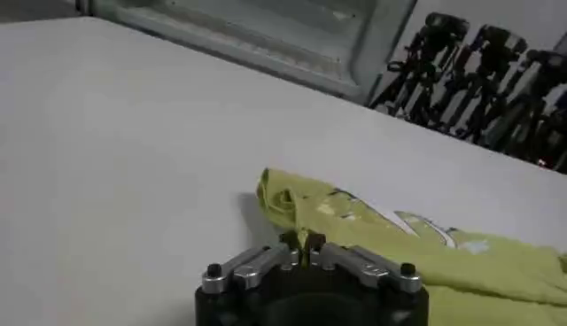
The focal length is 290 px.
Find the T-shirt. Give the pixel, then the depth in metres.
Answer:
(416, 252), 0.251 metres

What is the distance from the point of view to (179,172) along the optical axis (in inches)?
10.66

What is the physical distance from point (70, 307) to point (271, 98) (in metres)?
0.422

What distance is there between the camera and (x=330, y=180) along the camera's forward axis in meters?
0.343

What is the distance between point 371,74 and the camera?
1.023 metres

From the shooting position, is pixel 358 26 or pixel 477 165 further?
pixel 358 26

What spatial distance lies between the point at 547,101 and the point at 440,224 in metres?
1.393

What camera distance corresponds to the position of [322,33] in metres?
1.340

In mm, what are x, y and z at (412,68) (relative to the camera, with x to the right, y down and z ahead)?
(537, -412, 1221)

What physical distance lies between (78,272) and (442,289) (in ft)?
0.854

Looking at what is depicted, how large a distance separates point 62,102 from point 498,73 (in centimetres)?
159.0

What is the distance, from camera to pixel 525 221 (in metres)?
0.418

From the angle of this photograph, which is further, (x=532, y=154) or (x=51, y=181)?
(x=532, y=154)

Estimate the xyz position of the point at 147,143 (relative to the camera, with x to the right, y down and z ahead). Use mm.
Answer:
(-137, -23, 292)

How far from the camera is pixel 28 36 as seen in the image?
41.5 cm

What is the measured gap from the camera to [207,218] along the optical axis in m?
0.235

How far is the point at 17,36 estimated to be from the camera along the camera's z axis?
1.317 feet

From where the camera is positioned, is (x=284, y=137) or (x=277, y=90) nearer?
(x=284, y=137)
